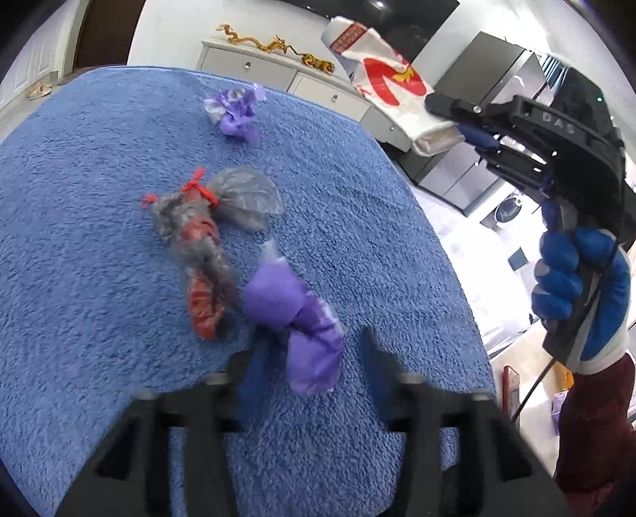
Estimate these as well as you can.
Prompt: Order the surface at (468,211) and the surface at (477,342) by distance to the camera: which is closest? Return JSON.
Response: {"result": "surface at (477,342)"}

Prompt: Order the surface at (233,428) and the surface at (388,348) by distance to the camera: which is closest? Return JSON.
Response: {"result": "surface at (233,428)"}

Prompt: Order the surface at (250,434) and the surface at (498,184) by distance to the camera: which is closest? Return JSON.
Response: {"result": "surface at (250,434)"}

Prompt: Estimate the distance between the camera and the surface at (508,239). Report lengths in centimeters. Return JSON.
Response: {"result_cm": 278.3}

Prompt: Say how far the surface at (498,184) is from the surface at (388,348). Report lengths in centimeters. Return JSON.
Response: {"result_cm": 263.4}

